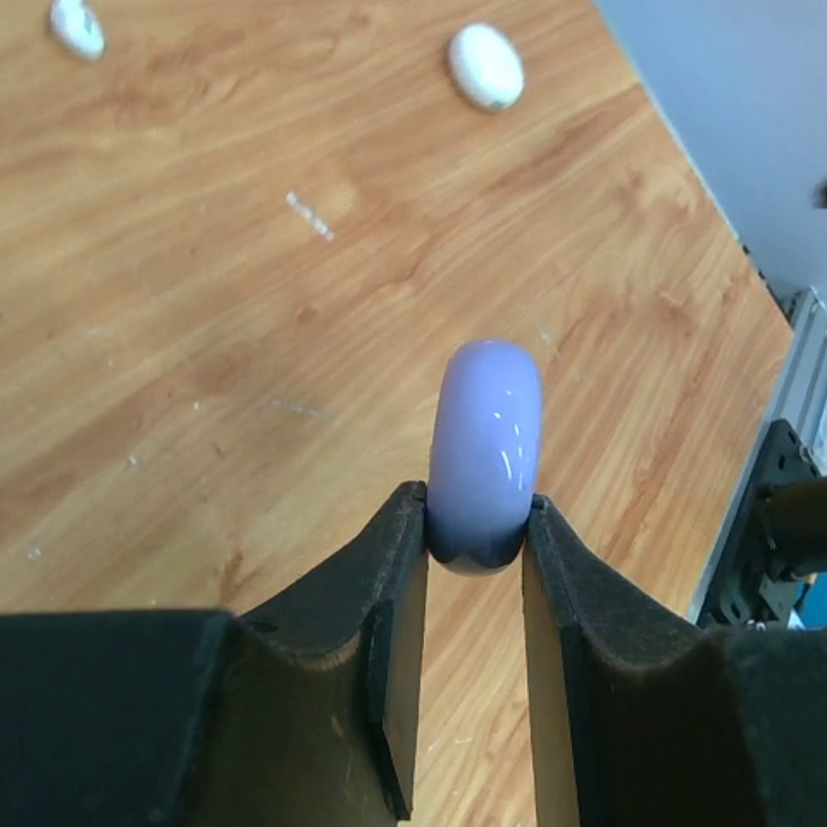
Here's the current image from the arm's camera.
In this picture, the white earbud at (74, 26) is positioned, with respect to the round pale purple case at (485, 455), to the left.
the depth move for the round pale purple case at (485, 455) to reach the white earbud at (74, 26), relative to the camera, is farther
In image terms, the vertical direction the white earbud at (74, 26) must move to reach the round pale purple case at (485, 455) is down.
